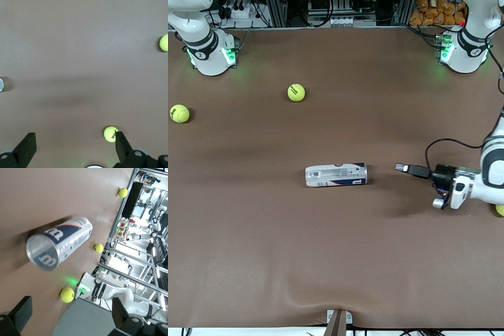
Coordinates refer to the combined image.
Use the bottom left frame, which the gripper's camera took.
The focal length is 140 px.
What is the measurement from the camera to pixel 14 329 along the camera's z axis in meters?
0.087

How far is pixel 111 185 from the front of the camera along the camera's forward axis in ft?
2.471

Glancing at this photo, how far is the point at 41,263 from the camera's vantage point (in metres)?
0.275

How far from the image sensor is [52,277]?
453 millimetres

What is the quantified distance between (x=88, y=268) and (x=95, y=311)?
1.100 ft

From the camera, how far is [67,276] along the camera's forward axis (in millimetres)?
630

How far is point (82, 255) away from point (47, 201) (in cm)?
48.5

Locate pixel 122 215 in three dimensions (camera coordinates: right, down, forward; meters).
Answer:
(0.584, -0.552, 2.085)

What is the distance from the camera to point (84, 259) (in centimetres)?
84.8

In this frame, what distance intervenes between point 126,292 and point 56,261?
0.829 m

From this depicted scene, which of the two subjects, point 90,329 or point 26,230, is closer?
point 26,230

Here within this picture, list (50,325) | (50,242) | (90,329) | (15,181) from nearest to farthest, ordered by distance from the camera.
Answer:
(15,181) → (50,242) → (50,325) → (90,329)

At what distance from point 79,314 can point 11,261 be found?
83.2 centimetres

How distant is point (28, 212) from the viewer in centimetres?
23.5

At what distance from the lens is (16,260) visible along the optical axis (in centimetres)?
25.2

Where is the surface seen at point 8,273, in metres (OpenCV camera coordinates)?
(-0.140, 0.040, 0.245)

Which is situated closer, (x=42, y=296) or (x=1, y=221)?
(x=1, y=221)
